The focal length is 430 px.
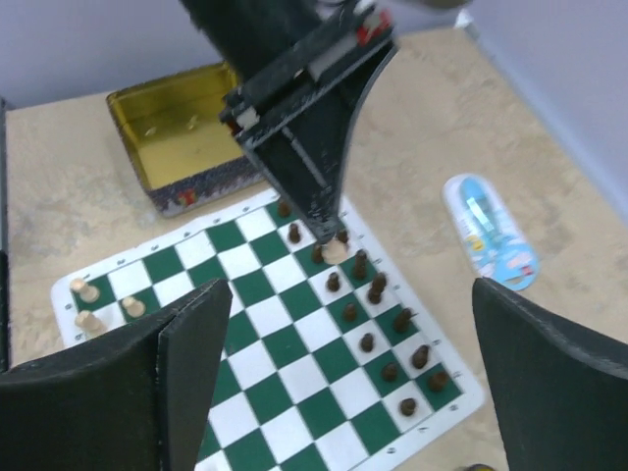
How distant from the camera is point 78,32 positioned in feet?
1.943

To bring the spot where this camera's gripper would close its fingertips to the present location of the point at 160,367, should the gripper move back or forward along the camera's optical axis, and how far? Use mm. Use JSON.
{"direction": "back", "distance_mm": 51}

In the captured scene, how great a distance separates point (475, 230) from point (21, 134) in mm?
593

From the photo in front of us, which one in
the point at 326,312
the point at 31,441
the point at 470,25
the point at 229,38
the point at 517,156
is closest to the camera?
the point at 31,441

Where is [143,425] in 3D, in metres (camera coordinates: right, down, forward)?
(-0.035, 0.039, 0.091)

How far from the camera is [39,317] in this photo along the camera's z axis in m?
0.457

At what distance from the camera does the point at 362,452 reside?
381 mm

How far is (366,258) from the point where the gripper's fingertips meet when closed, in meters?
0.339

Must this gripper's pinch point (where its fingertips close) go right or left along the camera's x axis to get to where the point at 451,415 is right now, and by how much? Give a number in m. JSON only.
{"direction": "right", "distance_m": 0.120}

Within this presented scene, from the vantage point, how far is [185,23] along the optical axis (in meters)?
0.623

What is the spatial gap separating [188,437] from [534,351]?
8.9cm

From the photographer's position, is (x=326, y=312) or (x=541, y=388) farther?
(x=326, y=312)

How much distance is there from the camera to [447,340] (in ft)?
1.429

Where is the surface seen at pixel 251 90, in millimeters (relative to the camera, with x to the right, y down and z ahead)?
(-28, -67, 203)

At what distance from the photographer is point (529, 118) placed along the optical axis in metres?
0.607

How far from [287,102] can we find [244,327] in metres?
0.284

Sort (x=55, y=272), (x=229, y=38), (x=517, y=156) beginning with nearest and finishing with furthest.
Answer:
(x=229, y=38) < (x=55, y=272) < (x=517, y=156)

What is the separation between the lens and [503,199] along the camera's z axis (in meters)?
0.531

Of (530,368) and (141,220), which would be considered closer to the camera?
(530,368)

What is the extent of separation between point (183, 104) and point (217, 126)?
0.056 m

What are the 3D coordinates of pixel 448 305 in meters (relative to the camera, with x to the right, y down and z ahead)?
(0.149, 0.077, 0.456)

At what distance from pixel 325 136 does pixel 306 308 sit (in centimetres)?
25.3

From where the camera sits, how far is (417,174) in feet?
1.809

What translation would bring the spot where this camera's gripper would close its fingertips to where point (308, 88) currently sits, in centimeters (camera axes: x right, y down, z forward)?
(-1.5, -9.2, 6.8)

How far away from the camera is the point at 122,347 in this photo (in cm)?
8.8

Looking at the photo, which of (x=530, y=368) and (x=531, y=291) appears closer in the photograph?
(x=530, y=368)

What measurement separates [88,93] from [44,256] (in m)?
0.291
